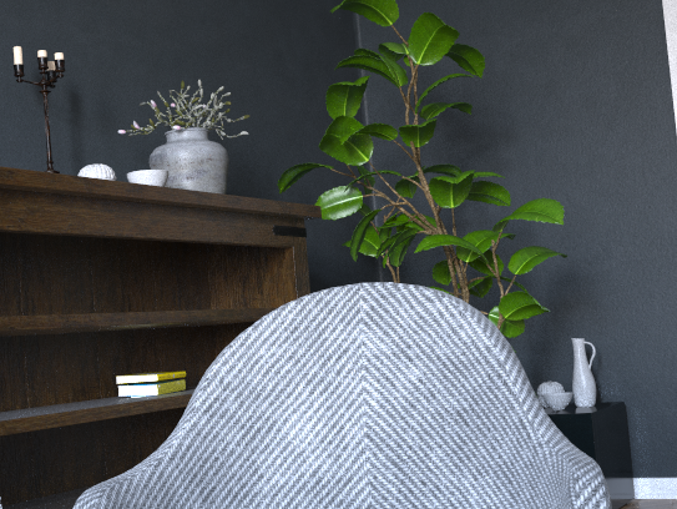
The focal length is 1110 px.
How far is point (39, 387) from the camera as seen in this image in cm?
301

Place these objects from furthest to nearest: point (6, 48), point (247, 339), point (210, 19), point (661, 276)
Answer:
1. point (661, 276)
2. point (210, 19)
3. point (6, 48)
4. point (247, 339)

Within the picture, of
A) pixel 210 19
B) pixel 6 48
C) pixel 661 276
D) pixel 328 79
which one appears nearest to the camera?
pixel 6 48

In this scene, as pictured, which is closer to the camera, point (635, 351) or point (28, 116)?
point (28, 116)

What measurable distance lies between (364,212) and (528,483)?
2.75 m

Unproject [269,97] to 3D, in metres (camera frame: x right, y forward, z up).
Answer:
(-0.27, 4.36, 0.62)

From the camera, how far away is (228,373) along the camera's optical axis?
5.06 ft

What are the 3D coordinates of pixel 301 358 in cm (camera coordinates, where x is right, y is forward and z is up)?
(-5, 158, -15)

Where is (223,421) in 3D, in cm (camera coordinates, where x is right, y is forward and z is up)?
(-16, 152, -23)

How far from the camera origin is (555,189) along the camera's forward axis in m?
4.64

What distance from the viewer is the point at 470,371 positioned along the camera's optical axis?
4.84 feet

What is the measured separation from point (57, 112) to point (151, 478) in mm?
2050

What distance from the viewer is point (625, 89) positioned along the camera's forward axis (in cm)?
451

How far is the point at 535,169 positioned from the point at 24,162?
233 centimetres

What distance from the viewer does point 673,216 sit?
4410mm

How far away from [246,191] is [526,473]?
286 cm

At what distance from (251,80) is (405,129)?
2.73ft

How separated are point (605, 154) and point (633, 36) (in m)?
0.48

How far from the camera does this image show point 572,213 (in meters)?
4.60

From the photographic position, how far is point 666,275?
4.42 meters

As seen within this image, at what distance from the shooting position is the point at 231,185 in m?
4.05

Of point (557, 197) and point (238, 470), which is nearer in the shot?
point (238, 470)

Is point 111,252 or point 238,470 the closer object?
point 238,470
